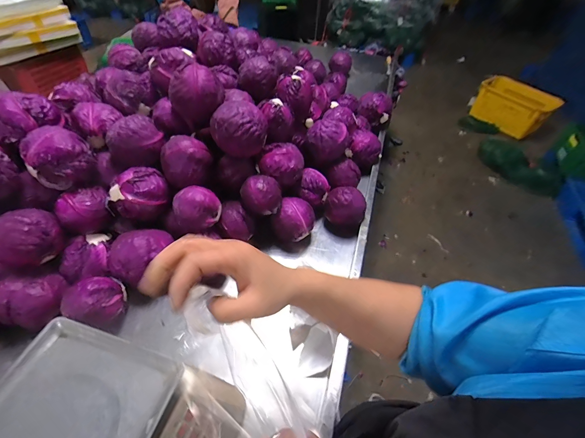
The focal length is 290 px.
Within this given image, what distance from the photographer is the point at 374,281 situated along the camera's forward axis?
1.090 ft

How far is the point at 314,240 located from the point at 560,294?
0.53 m

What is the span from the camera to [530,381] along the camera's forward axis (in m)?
0.19

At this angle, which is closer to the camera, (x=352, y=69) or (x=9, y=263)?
(x=9, y=263)

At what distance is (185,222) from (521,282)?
1.84 m

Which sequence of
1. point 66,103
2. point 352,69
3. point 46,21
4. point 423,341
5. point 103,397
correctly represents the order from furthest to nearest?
point 46,21, point 352,69, point 66,103, point 103,397, point 423,341

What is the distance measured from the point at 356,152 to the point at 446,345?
683 mm

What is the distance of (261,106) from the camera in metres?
0.69

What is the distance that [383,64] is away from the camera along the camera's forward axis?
5.536 feet

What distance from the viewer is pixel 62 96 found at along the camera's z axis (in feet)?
2.18

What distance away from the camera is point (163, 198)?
595 millimetres

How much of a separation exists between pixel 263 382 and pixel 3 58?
2.43m

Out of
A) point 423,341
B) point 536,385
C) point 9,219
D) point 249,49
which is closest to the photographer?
point 536,385

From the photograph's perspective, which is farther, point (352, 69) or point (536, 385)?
point (352, 69)

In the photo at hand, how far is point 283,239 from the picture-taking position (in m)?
0.72

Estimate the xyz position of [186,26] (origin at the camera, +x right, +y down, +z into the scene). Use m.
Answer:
(-0.301, -0.549, 0.813)

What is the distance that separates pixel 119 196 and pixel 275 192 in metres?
0.32

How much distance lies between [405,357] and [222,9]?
66.95 inches

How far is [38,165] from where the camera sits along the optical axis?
0.53 metres

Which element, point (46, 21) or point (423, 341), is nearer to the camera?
point (423, 341)

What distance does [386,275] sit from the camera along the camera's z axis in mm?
1479

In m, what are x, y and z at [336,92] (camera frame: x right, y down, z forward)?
(0.173, -0.499, 1.125)

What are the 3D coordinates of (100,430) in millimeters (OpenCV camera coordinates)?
(-261, 288, 388)
